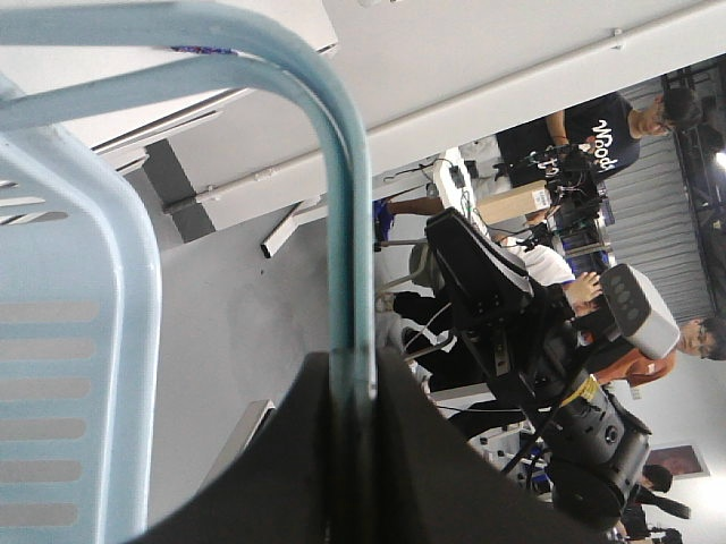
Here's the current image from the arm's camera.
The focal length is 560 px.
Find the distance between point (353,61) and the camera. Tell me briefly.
Somewhere near 1.300 metres.
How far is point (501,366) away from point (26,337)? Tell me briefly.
Close to 0.272 metres.
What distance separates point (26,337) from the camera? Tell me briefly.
About 0.251 metres.
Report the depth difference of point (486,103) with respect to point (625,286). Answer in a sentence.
It's 0.901 metres deeper.
